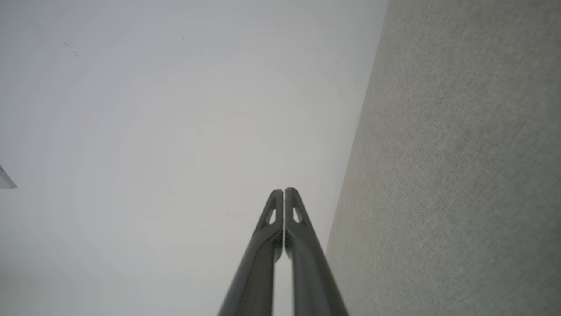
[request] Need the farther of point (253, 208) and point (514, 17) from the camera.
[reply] point (253, 208)
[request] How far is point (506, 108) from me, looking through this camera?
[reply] 12.3 cm
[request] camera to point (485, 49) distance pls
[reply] 13.6 cm
